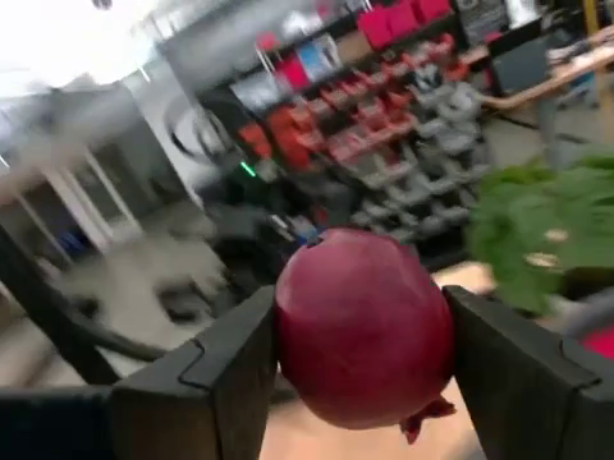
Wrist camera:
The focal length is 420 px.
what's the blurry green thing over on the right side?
it looks like a leafy green plant, either real or fake.
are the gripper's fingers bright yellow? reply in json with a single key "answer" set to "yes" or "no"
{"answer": "no"}
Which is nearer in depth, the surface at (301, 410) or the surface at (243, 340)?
surface at (243, 340)
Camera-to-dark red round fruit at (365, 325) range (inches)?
3.4
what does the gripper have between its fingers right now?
it's holding a dark red, round object that looks like a fruit or vegetable.
